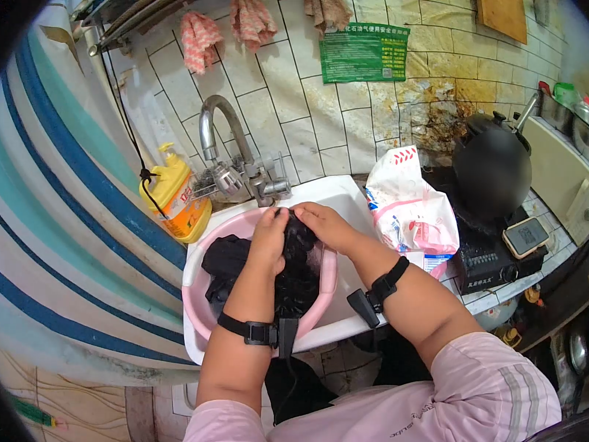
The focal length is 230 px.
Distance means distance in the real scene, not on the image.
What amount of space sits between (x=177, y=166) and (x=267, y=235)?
0.318 m

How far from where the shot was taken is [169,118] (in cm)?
45.5

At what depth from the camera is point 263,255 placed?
14.06 inches

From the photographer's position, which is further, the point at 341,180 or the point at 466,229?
the point at 341,180

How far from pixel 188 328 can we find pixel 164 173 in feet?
1.178

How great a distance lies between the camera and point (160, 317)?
41.5 cm

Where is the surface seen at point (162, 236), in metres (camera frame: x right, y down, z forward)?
(-0.331, 0.034, 0.495)

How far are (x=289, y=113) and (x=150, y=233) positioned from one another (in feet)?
1.400

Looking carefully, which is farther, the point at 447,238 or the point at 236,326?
the point at 447,238

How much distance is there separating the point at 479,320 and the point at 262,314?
29.21 inches

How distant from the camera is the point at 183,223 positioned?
20.57 inches

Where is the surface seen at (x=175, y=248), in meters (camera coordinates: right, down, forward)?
(-0.321, 0.071, 0.545)

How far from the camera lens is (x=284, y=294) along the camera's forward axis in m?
0.450

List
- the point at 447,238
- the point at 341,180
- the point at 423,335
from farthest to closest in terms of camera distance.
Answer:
the point at 341,180 → the point at 447,238 → the point at 423,335

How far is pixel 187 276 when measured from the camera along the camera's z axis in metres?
0.478

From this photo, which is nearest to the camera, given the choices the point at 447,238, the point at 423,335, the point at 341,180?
the point at 423,335

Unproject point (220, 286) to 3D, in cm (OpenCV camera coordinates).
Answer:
(-17.3, 15.0, 49.2)

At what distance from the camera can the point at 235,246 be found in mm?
498

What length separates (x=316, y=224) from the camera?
39.4 centimetres

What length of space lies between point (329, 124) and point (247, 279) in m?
0.393

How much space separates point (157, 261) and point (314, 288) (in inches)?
16.90

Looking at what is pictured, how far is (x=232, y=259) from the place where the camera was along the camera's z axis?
489 mm

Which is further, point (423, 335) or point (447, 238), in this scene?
point (447, 238)
